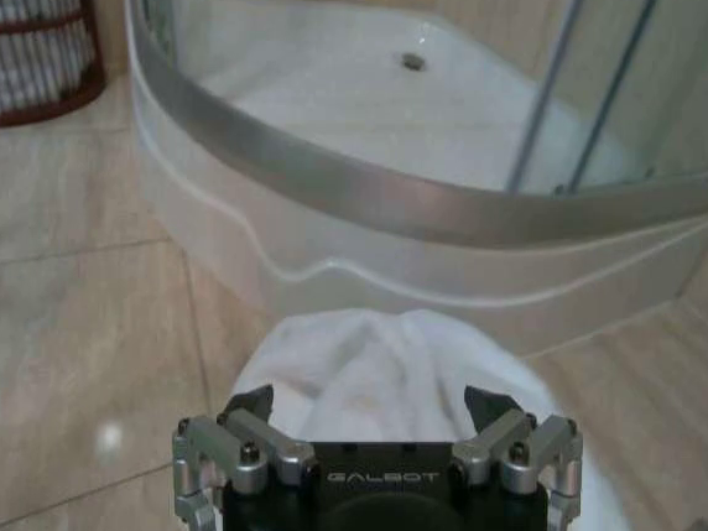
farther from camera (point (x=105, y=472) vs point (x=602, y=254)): point (x=602, y=254)
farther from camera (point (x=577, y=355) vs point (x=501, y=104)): point (x=501, y=104)
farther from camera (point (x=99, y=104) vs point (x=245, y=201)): point (x=99, y=104)
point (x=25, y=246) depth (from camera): 59.6 centimetres
